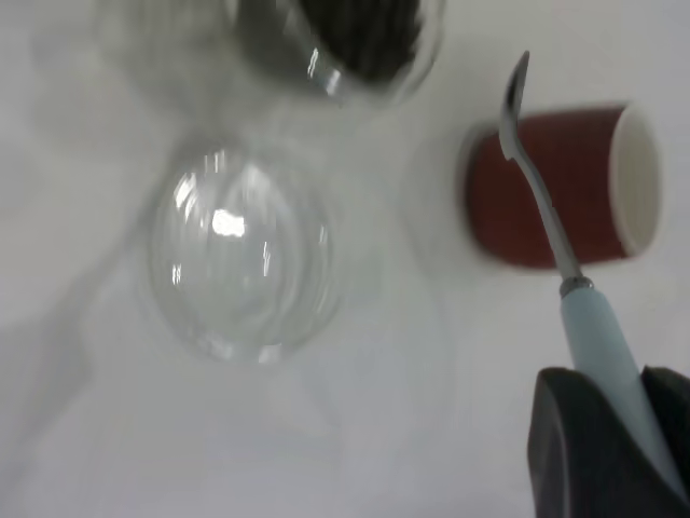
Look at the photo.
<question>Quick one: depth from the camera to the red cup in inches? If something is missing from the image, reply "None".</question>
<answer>14.2 inches</answer>
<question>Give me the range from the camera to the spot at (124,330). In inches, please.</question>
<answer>9.4 inches</answer>
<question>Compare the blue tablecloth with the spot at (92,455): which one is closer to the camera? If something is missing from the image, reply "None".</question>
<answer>None</answer>
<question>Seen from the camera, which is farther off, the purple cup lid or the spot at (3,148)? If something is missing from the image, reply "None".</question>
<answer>None</answer>
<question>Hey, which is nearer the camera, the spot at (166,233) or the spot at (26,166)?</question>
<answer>the spot at (26,166)</answer>
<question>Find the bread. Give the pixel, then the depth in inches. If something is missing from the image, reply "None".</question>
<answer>None</answer>
